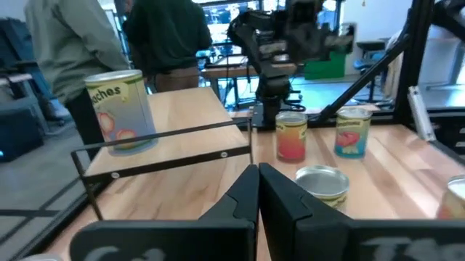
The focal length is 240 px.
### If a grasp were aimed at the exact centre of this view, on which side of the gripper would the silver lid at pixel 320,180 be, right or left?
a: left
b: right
b

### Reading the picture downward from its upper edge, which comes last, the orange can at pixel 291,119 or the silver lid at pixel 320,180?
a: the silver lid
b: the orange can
a

